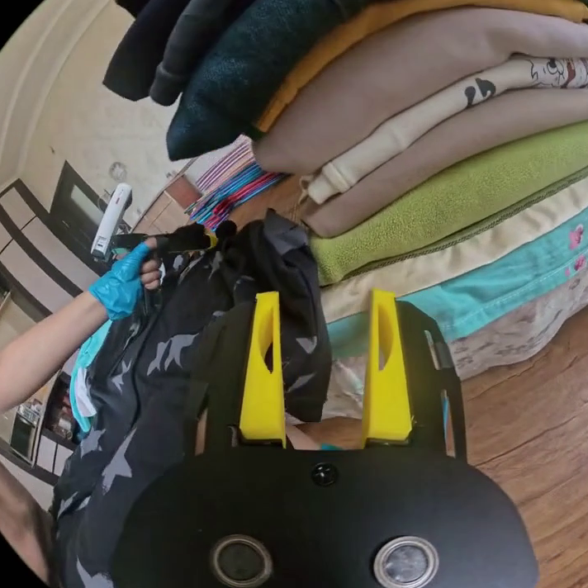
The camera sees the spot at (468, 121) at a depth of 10.6 cm.
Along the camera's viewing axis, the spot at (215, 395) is 6.9 cm out.
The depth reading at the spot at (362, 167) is 14.9 cm.
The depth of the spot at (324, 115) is 12.0 cm.
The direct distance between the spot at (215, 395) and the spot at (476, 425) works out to 72.3 cm.
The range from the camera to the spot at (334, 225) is 17.9 cm.
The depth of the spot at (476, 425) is 44.2 cm.
